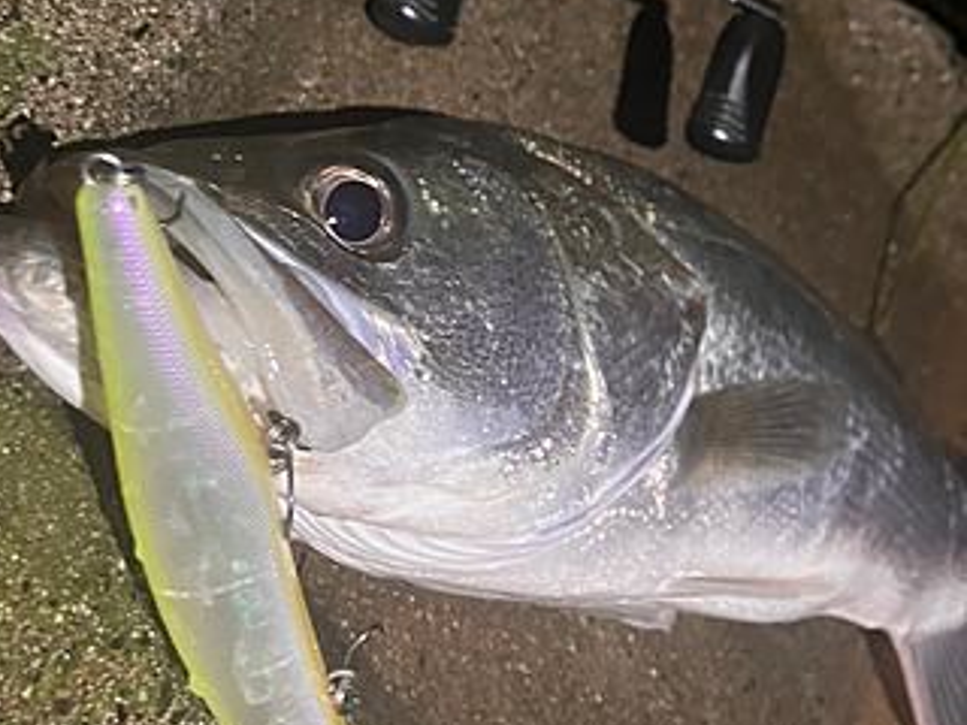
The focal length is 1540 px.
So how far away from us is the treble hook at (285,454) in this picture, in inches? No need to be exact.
11
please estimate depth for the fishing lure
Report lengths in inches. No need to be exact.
11
